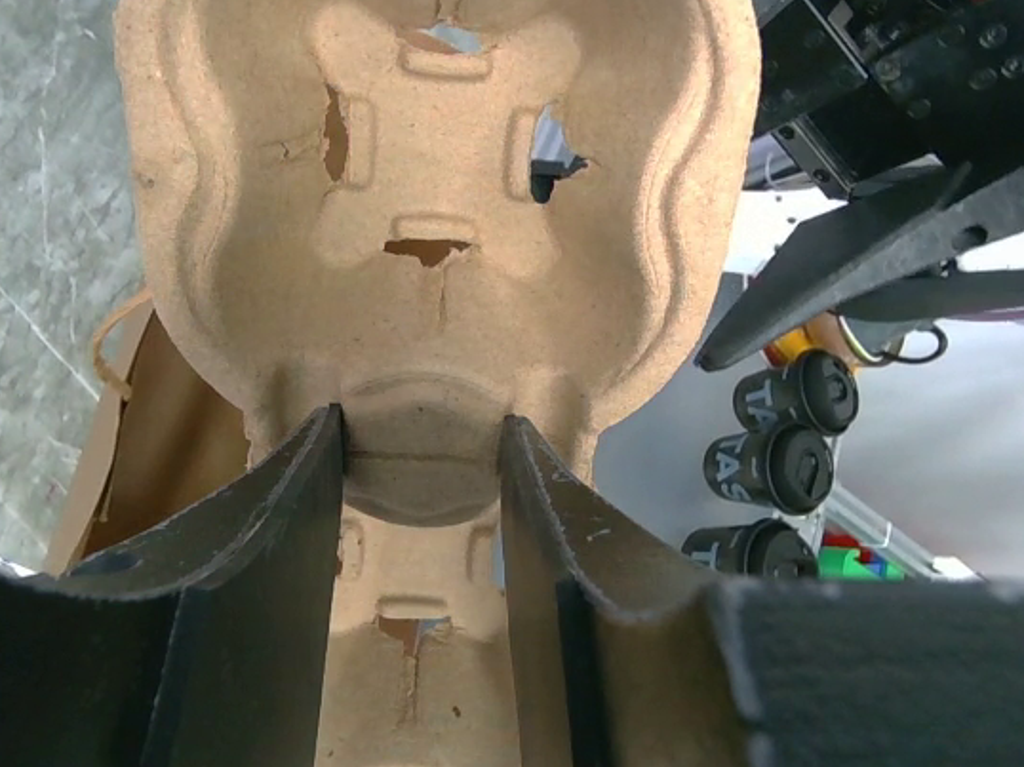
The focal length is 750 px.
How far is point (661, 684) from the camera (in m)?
0.045
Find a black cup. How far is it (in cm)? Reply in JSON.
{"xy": [777, 467], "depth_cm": 68.4}
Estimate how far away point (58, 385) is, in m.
0.491
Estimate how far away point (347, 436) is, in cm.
14.8
